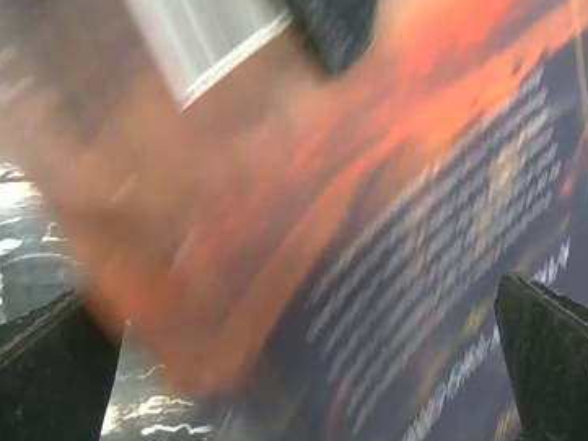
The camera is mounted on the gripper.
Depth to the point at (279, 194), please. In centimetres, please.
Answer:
Somewhere near 11.8 centimetres.
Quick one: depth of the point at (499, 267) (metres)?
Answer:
The depth is 0.175 metres.
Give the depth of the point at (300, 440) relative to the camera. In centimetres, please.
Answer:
Looks like 13.6 centimetres.
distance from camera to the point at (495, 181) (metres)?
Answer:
The depth is 0.166 metres.
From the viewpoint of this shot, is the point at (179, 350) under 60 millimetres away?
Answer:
no
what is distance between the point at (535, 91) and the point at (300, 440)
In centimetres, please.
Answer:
I'd say 11.0 centimetres.
